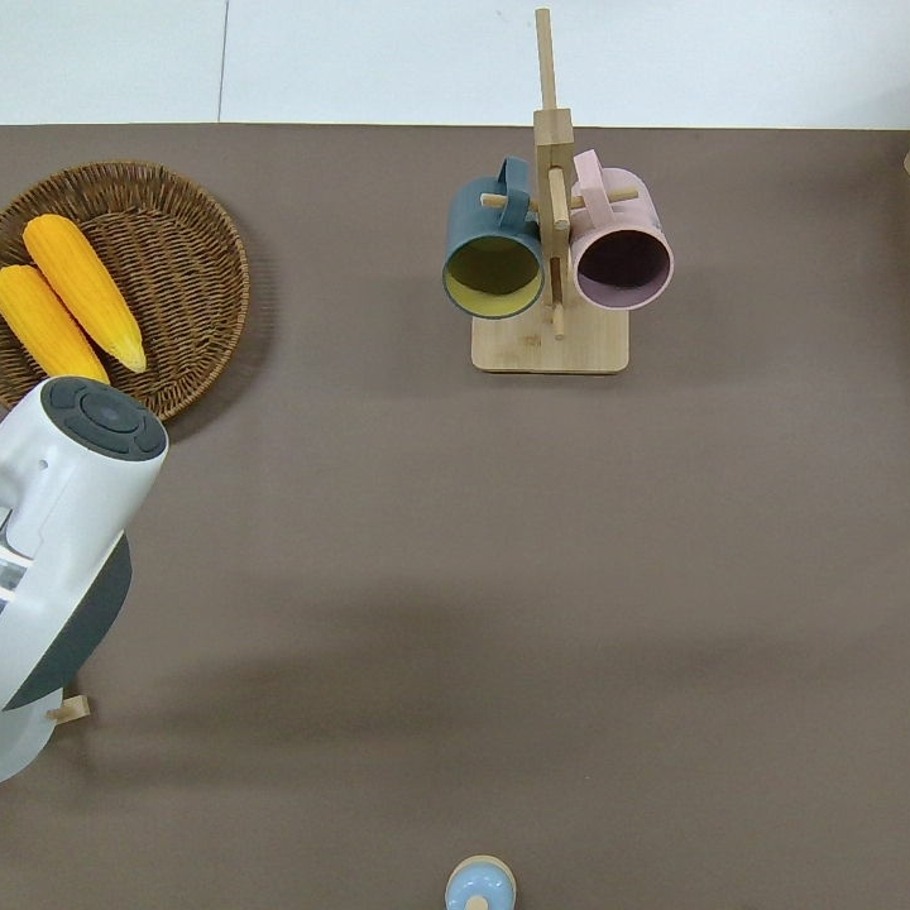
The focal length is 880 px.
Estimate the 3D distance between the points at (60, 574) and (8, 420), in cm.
9.7
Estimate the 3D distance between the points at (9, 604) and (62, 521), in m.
0.048
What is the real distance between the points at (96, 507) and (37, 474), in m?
0.032
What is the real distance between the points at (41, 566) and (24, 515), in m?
0.028
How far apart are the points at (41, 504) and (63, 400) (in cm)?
6.0
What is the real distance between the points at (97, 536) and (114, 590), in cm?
3.2
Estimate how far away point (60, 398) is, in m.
0.470
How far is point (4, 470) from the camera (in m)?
0.470
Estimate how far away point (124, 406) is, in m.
0.501
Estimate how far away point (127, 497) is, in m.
0.483
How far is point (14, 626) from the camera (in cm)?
42.3
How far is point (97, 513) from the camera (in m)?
0.465
